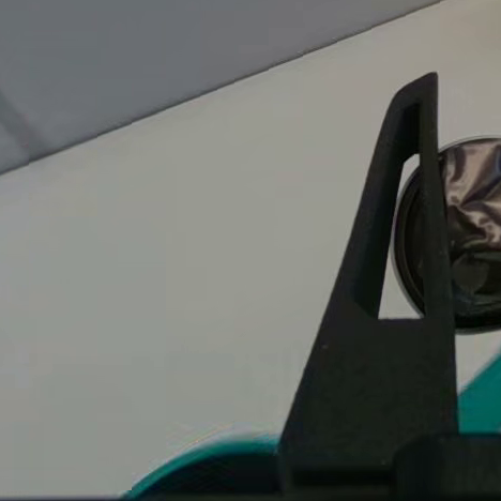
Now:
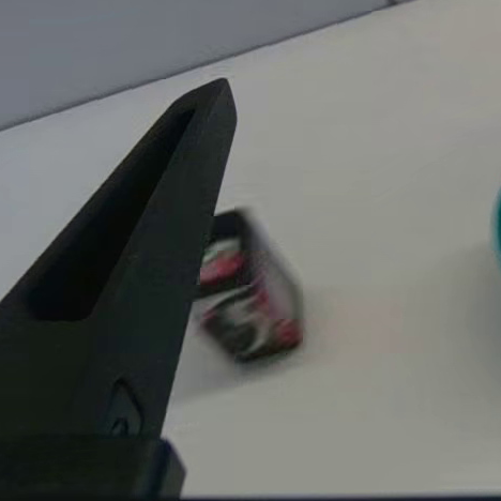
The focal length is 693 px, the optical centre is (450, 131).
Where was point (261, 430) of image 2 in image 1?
out of view
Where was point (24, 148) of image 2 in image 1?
out of view
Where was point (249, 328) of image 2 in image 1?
out of view
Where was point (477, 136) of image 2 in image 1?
[122, 386]
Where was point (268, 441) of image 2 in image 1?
out of view
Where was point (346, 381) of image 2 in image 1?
out of view
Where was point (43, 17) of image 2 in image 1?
out of view
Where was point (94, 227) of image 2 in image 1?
on the gripper
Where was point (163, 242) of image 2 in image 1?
on the gripper
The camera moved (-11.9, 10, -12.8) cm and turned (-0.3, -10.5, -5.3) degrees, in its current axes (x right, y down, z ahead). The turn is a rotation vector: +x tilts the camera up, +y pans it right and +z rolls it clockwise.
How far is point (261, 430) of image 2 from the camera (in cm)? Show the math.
Match in image 1: out of view, so can't triangulate
Estimated depth ≈ 35.3 cm
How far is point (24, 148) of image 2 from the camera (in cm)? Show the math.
Match in image 1: out of view, so can't triangulate
Estimated depth ≈ 54.7 cm
